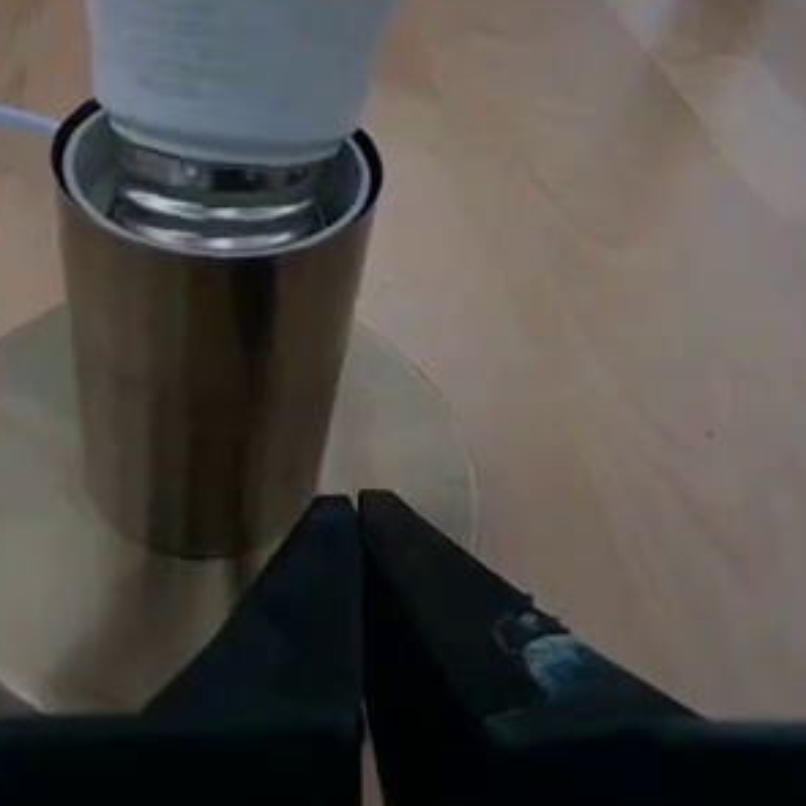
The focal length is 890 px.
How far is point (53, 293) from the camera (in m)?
0.21
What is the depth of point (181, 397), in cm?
12.1
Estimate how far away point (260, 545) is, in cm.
15.2
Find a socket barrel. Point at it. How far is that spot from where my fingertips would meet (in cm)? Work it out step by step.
Where the fingertips would meet: pixel (355, 531), depth: about 11.0 cm
Socket barrel: pixel (209, 326), depth: about 11.1 cm
Forward = object depth - fingertip depth = 11.1 - 11.0 = 0.1 cm
Right of the fingertips: about -1.8 cm
Down from the fingertips: about -2.5 cm
Total distance = sqrt(forward^2 + right^2 + down^2) = sqrt(0.1^2 + (-1.8)^2 + (-2.5)^2) = 3.1 cm
